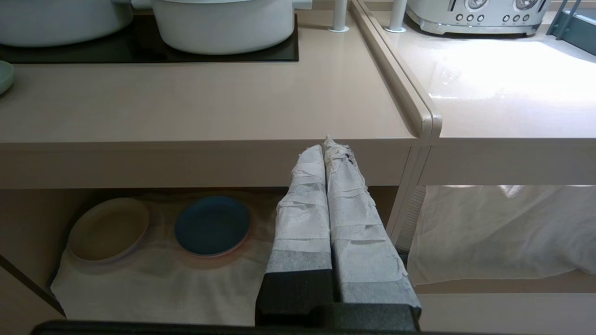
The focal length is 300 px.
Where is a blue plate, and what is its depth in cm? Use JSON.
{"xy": [214, 220], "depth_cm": 77.5}
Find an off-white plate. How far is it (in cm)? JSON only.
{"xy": [108, 231], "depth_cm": 74.9}
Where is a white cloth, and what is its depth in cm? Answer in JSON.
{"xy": [505, 231], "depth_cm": 69.3}
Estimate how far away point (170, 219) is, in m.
0.78
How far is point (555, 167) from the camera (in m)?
0.43
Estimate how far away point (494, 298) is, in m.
0.73
